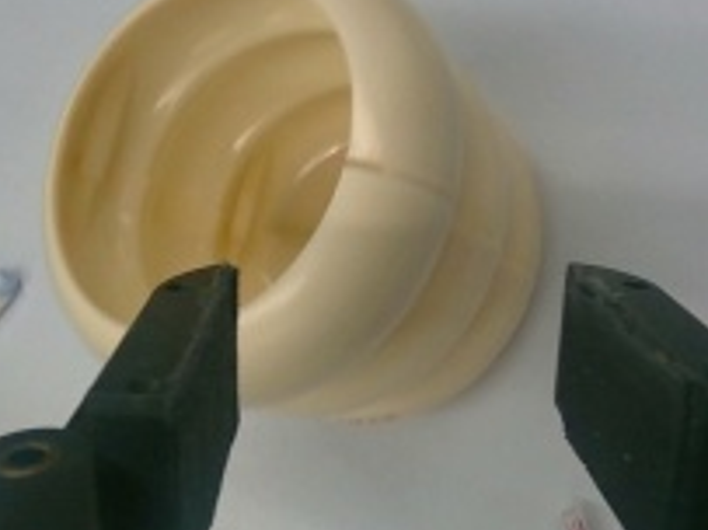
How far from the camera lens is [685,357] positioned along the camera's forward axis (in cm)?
7.8

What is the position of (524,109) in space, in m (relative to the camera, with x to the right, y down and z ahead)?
(0.051, -0.046, 0.229)

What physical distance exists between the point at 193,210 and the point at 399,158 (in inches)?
3.90

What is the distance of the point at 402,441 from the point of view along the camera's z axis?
0.732 feet

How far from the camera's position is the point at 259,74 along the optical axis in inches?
7.99

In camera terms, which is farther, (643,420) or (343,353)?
(343,353)

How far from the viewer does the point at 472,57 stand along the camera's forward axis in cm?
24.1

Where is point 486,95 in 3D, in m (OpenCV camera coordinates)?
(0.041, -0.052, 0.235)

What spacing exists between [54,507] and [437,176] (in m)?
0.095

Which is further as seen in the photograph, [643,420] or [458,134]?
[458,134]

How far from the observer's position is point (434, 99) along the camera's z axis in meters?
0.141

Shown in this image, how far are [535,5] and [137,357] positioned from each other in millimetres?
195

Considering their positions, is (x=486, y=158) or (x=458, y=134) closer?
(x=458, y=134)

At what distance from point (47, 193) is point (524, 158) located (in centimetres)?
12.8

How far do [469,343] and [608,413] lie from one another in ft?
0.336

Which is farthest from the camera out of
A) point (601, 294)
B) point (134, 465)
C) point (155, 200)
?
point (155, 200)

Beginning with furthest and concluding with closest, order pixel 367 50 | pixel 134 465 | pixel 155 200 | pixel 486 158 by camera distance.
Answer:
pixel 155 200
pixel 486 158
pixel 367 50
pixel 134 465

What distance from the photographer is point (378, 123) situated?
0.138m

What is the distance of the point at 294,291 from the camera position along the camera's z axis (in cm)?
13.6

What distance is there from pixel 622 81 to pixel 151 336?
6.91 inches

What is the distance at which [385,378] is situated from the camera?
171 mm

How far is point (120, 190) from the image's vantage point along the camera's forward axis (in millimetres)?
192

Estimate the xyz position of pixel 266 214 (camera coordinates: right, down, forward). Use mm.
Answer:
(-27, -16, 234)
